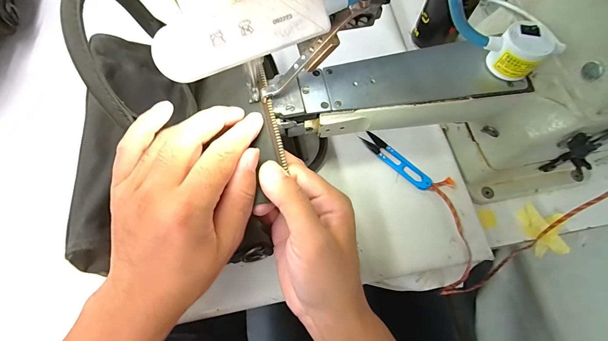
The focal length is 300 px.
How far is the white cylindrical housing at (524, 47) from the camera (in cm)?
24.4
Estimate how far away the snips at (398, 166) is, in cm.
36.4
